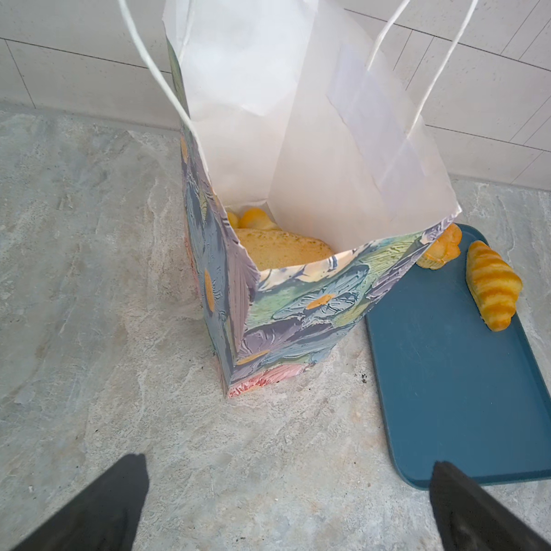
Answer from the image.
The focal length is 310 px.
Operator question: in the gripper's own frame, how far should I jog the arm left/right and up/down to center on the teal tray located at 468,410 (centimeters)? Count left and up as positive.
-24.6, -23.5
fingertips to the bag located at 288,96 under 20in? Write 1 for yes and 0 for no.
1
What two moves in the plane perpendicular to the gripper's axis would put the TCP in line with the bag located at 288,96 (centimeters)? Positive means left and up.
-0.2, 11.2
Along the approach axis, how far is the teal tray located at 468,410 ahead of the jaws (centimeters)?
24.3
